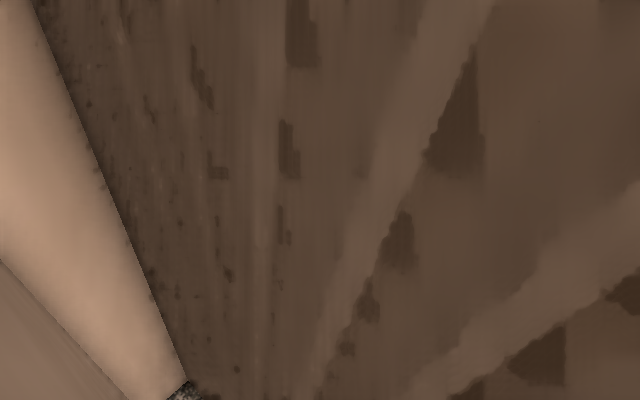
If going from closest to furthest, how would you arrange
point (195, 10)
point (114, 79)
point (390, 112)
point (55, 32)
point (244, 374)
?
point (390, 112)
point (195, 10)
point (114, 79)
point (55, 32)
point (244, 374)

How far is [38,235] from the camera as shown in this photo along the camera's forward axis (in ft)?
1.68

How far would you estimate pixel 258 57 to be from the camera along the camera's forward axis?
18.1 cm

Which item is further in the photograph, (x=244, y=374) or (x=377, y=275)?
(x=244, y=374)

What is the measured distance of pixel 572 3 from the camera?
0.305 feet

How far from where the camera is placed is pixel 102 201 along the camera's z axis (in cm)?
55.4

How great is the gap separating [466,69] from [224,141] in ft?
0.51

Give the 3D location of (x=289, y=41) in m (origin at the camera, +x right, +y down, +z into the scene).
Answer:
(-0.011, -0.056, 0.162)

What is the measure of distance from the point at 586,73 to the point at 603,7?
0.045ft

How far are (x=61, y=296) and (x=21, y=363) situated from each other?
475mm

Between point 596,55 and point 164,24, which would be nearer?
point 596,55

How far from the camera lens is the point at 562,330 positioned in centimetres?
14.6

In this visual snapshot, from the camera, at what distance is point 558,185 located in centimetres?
11.8

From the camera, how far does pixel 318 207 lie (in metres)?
0.21

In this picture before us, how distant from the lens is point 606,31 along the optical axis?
9.2 cm

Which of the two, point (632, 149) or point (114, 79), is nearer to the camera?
point (632, 149)

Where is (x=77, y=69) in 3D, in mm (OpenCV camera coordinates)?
(-192, -103, 366)

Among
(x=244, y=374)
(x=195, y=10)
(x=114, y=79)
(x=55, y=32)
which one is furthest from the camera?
(x=244, y=374)

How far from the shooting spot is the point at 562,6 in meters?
0.10

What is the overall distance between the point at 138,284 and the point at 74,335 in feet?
0.37

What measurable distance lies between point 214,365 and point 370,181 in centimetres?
64.7

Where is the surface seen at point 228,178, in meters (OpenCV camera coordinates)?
(-0.053, -0.013, 0.270)

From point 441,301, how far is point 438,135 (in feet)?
0.25
